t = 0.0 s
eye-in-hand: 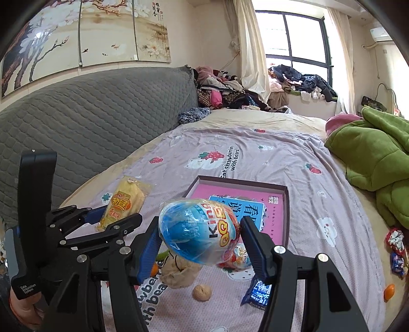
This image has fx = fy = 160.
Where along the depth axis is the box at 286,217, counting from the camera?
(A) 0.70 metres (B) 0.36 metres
B

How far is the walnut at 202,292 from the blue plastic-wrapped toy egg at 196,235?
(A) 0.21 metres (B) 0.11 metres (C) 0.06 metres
A

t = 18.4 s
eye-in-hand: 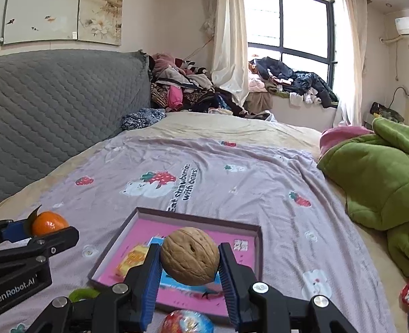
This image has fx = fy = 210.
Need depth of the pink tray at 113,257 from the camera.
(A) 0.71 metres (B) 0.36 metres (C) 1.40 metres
B

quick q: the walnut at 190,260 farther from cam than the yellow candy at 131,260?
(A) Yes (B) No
B

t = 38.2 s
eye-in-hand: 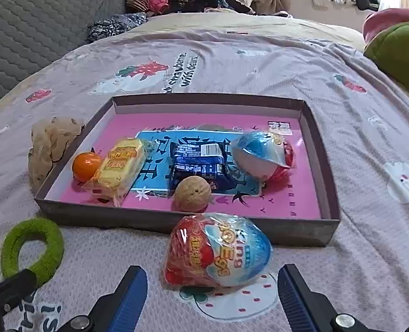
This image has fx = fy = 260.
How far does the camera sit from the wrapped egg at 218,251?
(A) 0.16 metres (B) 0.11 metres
A

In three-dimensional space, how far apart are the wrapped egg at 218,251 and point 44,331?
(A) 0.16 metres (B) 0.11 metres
A

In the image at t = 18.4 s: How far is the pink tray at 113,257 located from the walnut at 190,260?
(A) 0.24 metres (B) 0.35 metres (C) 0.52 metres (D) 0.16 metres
B

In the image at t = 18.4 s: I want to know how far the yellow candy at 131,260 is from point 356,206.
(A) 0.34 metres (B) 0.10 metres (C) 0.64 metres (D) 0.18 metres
C

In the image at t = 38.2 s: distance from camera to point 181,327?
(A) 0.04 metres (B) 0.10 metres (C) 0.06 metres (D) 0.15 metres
D

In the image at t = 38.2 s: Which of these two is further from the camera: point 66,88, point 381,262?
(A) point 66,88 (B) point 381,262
A

